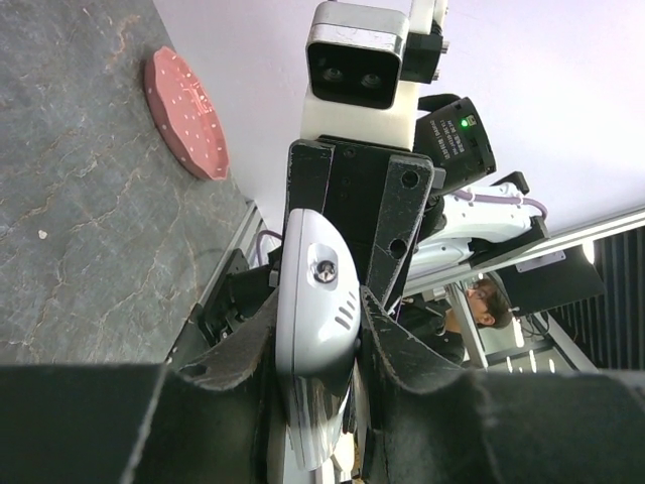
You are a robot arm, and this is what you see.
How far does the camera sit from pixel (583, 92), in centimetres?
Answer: 71.8 centimetres
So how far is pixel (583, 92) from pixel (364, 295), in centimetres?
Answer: 79.8 centimetres
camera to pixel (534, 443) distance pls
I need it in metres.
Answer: 0.034 metres
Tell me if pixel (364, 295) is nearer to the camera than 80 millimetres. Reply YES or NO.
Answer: NO
